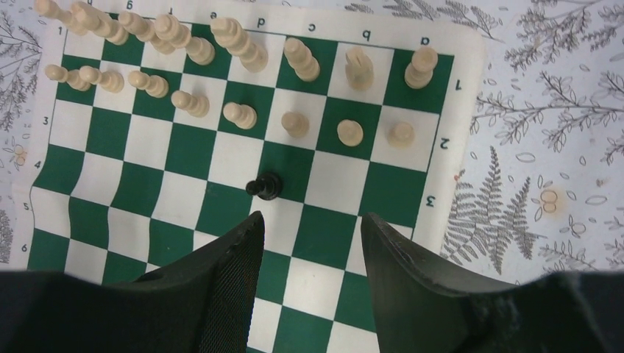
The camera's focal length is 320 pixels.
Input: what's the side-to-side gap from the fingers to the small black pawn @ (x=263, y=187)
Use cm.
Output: left 3.2
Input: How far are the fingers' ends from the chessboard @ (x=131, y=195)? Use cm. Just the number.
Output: 17.0
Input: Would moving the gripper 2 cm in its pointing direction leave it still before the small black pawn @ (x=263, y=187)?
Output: Yes.
